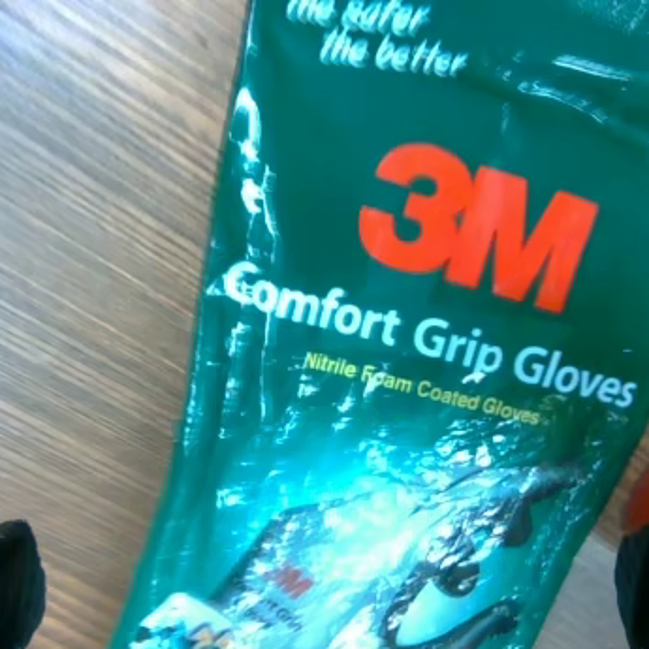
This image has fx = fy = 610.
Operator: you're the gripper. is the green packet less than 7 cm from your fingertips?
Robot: no
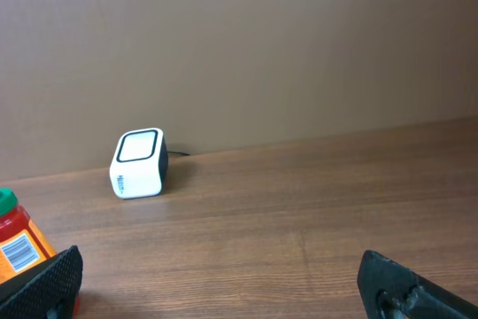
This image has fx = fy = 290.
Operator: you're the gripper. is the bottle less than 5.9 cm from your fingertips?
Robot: no
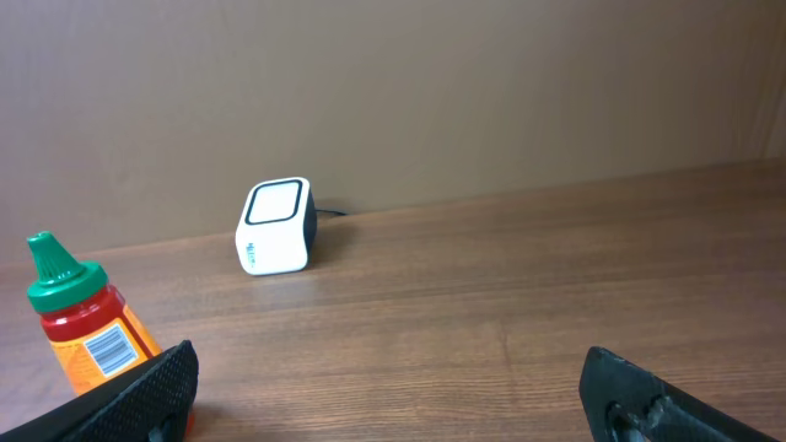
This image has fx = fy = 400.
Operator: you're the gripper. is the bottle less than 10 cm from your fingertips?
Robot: no
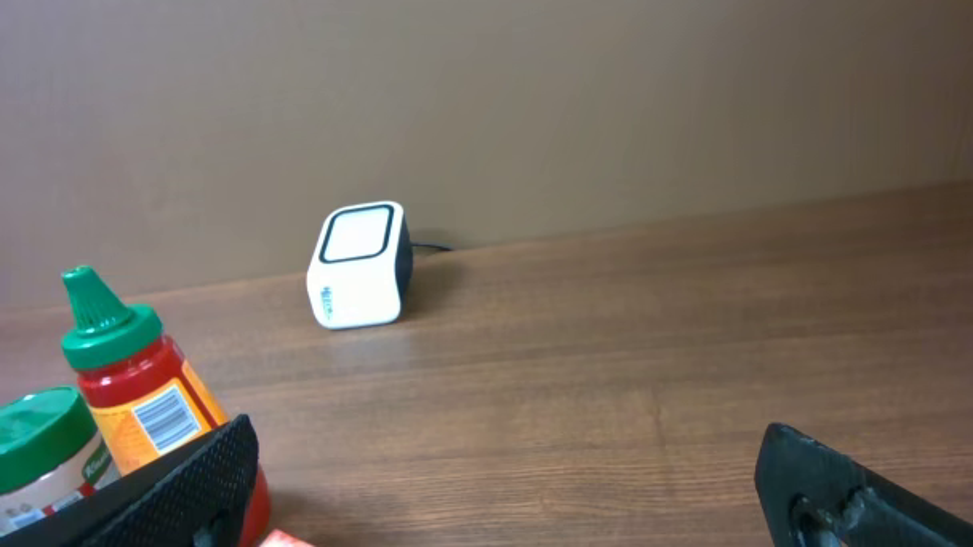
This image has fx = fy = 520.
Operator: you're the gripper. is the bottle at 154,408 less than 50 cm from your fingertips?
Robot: yes
